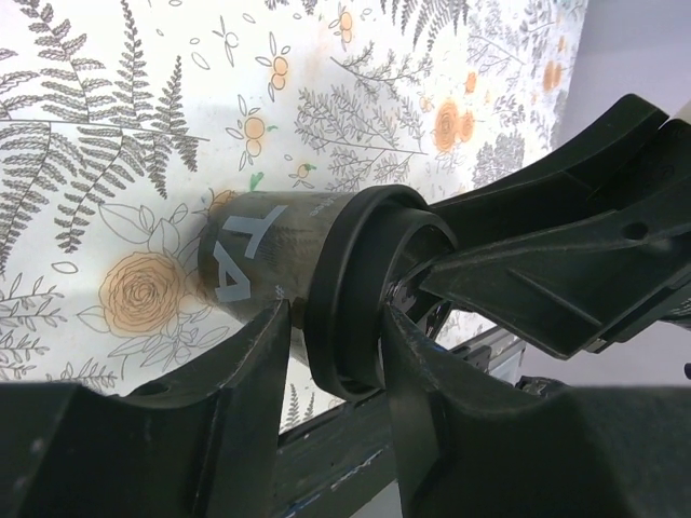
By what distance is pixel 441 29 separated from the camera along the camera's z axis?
1.092 ft

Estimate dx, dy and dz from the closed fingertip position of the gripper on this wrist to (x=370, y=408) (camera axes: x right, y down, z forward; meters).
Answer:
(0.032, 0.115, 0.237)

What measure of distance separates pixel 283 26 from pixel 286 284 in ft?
0.48

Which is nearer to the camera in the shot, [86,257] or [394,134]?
[86,257]

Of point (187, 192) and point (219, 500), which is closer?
point (219, 500)

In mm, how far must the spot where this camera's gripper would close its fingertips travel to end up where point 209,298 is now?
88

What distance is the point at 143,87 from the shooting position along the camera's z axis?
0.17 metres

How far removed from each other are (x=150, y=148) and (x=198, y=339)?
9.9 centimetres

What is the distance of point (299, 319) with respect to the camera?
0.494 feet

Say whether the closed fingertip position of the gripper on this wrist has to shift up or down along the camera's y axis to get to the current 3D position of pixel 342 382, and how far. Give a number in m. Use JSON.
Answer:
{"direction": "down", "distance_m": 0.024}

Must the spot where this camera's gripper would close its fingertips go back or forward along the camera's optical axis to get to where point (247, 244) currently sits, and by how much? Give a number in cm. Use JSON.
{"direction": "forward", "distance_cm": 2.7}

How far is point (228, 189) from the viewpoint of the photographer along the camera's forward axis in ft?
0.71

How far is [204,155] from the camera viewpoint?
0.662 feet

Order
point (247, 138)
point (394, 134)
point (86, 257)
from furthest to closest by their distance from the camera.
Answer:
1. point (394, 134)
2. point (247, 138)
3. point (86, 257)

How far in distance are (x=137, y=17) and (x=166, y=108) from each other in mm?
35

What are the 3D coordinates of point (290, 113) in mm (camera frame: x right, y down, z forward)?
(-26, -83, 236)

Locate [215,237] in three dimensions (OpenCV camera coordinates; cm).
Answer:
(-5.7, -1.2, 19.8)

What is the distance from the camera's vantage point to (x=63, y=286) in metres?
0.17

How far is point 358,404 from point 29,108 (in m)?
0.31

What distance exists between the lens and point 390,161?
0.32m

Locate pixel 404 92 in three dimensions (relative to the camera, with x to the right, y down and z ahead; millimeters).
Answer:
(50, -127, 313)

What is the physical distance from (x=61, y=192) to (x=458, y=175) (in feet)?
1.13

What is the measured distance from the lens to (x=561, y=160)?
19.6cm

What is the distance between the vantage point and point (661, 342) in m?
0.62

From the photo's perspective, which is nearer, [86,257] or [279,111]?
[86,257]

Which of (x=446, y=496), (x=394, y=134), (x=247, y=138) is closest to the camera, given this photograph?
(x=446, y=496)

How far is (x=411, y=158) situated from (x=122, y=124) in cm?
22.8
